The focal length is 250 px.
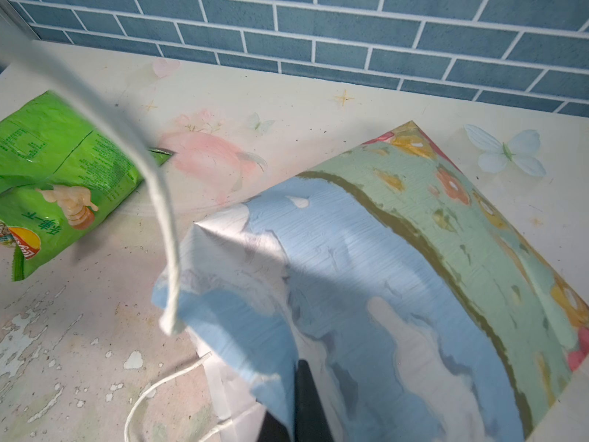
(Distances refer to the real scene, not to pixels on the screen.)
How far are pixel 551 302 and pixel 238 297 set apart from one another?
0.703 ft

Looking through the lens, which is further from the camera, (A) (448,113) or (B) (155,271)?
(A) (448,113)

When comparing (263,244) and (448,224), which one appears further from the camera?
(448,224)

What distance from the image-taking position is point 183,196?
14.10 inches

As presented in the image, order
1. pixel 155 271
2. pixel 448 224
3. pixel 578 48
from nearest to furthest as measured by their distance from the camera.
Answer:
pixel 448 224
pixel 155 271
pixel 578 48

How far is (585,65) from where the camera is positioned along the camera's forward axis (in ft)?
1.188

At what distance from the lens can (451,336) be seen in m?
0.126

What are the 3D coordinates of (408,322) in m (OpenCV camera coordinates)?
(0.057, 0.048, 0.124)

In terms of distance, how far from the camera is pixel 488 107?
411mm

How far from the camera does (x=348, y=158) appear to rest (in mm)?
184

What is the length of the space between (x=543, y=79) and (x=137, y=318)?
64.7cm

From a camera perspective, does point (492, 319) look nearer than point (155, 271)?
Yes

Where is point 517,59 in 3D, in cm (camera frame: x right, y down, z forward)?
(32.2, -21.8, 37.4)

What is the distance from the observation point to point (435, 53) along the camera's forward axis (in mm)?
392

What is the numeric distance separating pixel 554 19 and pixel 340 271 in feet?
1.479

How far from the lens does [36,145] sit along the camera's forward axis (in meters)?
0.268

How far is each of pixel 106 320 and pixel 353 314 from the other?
31.1cm

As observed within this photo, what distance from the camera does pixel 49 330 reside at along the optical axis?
0.936 feet

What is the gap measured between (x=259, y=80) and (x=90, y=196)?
1.045 ft

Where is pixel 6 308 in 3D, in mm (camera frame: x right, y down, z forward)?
(-354, 101, 297)

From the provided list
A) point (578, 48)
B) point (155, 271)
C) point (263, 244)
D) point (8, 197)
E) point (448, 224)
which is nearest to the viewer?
point (263, 244)

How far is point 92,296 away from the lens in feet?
0.987

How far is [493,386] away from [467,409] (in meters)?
0.024
